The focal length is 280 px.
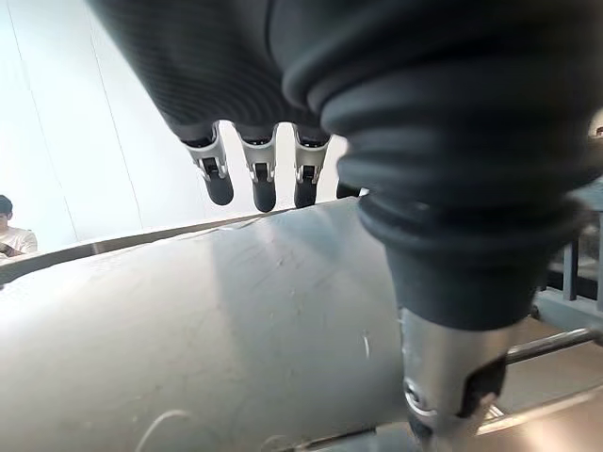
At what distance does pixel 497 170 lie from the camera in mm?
48

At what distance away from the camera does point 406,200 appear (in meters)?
0.058

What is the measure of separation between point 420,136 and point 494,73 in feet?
0.043

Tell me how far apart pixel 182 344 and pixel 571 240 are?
9.7 cm

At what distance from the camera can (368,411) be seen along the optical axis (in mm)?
82

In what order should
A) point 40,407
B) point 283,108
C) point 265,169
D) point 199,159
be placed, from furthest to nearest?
point 265,169, point 199,159, point 283,108, point 40,407

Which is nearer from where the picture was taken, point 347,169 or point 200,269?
point 347,169

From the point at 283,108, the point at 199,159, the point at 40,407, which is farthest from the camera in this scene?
the point at 199,159

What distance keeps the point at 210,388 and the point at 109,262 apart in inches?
2.05

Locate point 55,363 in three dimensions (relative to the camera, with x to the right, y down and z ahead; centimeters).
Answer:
(-5.8, 3.0, 6.4)

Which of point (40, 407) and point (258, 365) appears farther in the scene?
point (258, 365)

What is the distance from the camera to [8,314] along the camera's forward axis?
0.243ft

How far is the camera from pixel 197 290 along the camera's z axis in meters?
0.083

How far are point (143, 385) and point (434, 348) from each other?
0.076 metres

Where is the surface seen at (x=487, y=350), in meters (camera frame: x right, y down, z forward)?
(0.040, 0.026, 0.065)

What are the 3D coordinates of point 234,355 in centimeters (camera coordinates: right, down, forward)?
(-2.3, 3.6, 8.5)

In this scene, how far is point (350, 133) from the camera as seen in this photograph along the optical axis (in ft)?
0.202

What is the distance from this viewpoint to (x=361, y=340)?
8.9cm

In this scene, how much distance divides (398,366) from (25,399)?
0.090 metres

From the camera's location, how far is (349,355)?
0.087 metres

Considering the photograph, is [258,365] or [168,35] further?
[258,365]

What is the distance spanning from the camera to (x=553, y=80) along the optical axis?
0.044m
